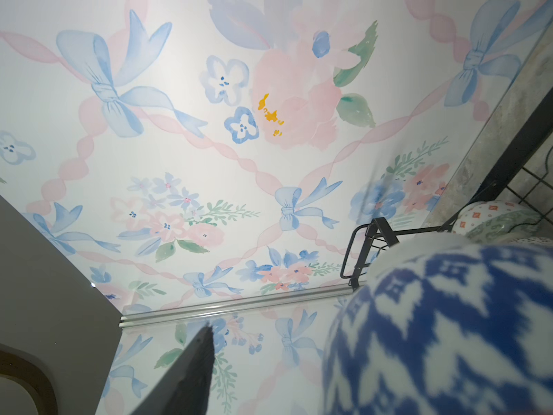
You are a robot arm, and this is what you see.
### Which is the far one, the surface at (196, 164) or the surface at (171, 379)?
The surface at (196, 164).

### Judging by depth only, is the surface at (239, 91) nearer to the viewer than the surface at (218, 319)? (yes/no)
Yes.

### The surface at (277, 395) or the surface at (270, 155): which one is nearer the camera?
The surface at (270, 155).

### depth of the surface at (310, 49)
34.1 cm.

